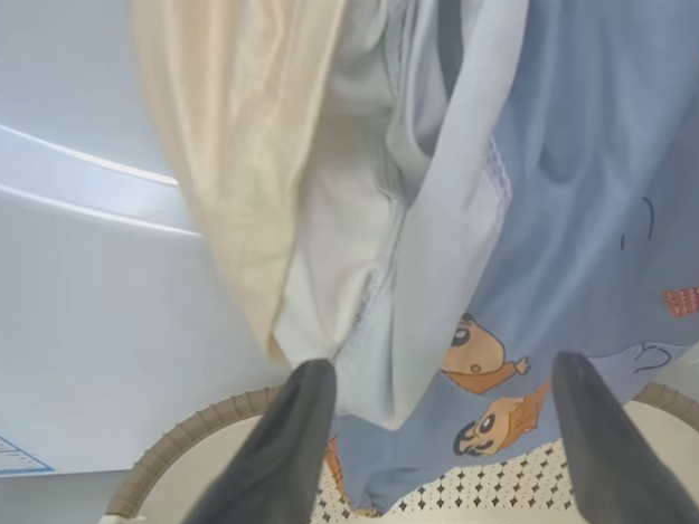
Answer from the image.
The hanging clothes near <595, 162> has a depth from the camera of 13.7 cm.
The spot at <431, 39> lies at a distance from the hanging clothes near <595, 162> of about 5.6 cm.
distance from the spot at <655, 389> to the spot at <257, 193> is roughly 21.9 cm
The Euclidean distance from the spot at <15, 285> to the spot at <209, 135> measures 13.4 cm.
Of the spot at <655, 389> and the spot at <431, 39>, the one farther from the camera is the spot at <655, 389>.
